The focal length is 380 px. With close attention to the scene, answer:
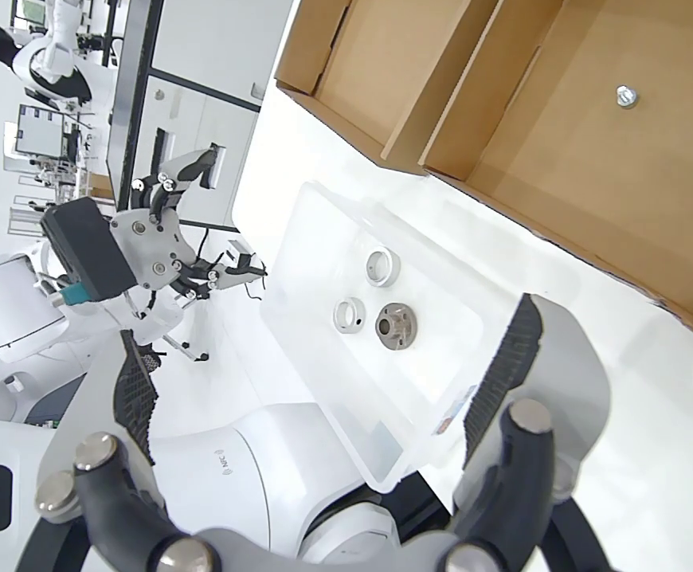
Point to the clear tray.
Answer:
(442,278)

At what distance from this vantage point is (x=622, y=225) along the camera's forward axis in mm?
290

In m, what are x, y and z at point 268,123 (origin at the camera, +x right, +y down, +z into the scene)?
(-0.156, -0.305, 0.737)

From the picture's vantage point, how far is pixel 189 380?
3.49m

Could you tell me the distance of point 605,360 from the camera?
0.961 feet

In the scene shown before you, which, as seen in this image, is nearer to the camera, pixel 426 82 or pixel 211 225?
pixel 426 82

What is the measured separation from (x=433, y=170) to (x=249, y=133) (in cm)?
79.5

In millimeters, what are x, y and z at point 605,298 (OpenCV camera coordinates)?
(199, 10, 296)

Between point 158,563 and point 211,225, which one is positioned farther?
point 211,225

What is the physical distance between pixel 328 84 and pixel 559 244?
18.30 inches

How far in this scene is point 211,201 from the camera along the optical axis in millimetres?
1044

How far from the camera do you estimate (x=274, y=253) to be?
2.332ft

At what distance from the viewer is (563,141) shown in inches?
12.97

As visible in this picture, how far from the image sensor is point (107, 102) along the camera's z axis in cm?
193.5

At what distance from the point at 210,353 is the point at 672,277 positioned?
3231 millimetres

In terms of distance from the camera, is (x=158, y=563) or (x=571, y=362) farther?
(x=571, y=362)

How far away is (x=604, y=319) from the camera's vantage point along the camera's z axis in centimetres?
29.6

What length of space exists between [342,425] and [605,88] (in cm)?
37.5
